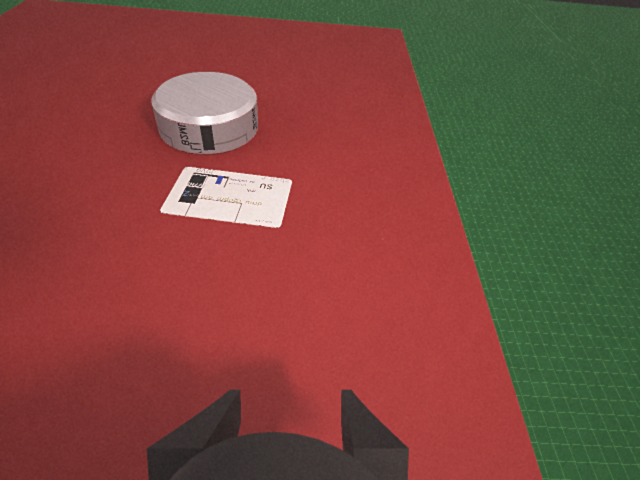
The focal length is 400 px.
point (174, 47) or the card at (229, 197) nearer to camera the card at (229, 197)
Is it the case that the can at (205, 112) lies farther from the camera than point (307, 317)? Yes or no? yes
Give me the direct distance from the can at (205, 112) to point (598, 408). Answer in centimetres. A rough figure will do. 133 centimetres
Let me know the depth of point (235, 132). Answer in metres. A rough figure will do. 0.32 metres
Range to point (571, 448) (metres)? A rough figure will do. 1.05 metres
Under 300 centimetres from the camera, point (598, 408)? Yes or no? yes
